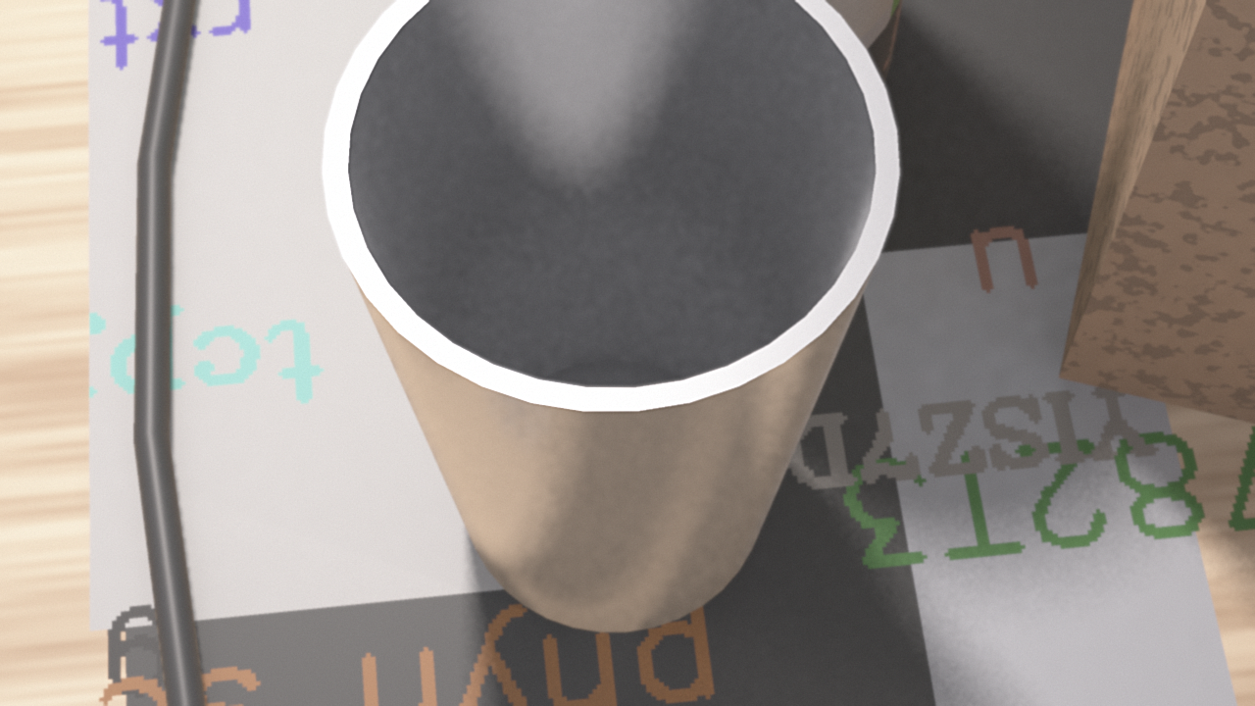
Q: How far does the cup @ 612,270 lie from the point of view of this shot?
[A] 80 cm
[B] 37 cm
A: B
Q: Now determine: point 976,268 or point 588,556, which is farther from the camera?
[A] point 976,268
[B] point 588,556
A: A
Q: Give me the direct distance from point 644,116 to point 1159,19.
[A] 9 cm
[B] 5 cm
[C] 17 cm
[D] 2 cm
A: A
